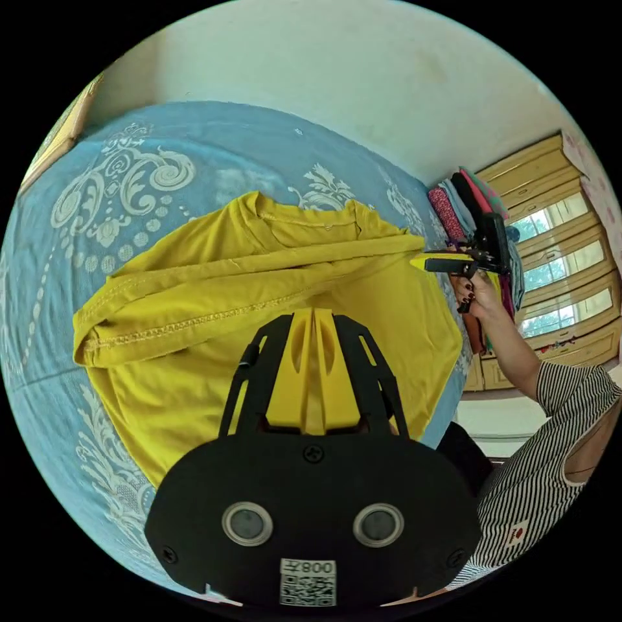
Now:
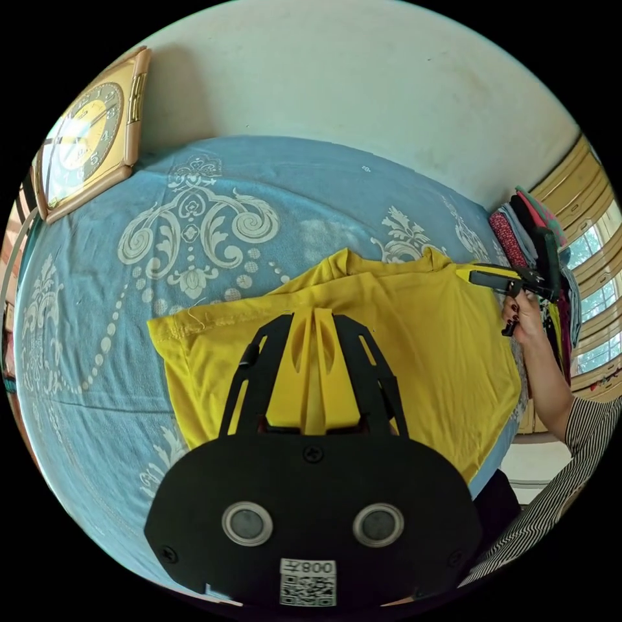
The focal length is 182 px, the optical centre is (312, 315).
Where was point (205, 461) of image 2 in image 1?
on the gripper
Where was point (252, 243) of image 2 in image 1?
[166, 191]
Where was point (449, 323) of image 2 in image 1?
[372, 270]
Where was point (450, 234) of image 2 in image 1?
[380, 196]
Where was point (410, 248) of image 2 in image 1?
[331, 200]
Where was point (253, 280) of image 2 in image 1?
[161, 223]
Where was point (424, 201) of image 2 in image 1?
[355, 164]
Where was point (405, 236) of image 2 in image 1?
[328, 190]
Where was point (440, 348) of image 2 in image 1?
[363, 291]
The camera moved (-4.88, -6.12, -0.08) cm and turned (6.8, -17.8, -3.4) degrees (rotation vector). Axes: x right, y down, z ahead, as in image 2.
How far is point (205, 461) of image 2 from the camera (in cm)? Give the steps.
Same point in image 1: it moves with the camera, so can't triangulate
Estimated depth ≈ 4.1 cm
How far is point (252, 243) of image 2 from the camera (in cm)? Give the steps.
Same point in image 1: (166, 191)
Lens distortion: too large to triangulate
Estimated depth ≈ 26.4 cm
